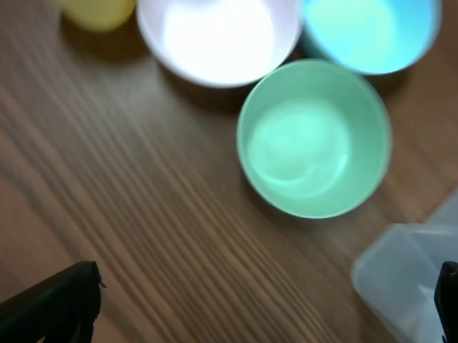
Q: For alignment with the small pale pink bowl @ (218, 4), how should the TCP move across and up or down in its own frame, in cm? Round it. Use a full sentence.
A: To center the small pale pink bowl @ (218, 4) on the tool axis, the gripper moves 4 centimeters to the left and 6 centimeters up.
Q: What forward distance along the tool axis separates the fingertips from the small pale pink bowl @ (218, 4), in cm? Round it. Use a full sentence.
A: The approach-axis offset between the TCP and the small pale pink bowl @ (218, 4) is 26 centimeters.
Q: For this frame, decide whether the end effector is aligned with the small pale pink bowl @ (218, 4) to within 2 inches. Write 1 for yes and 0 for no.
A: 0
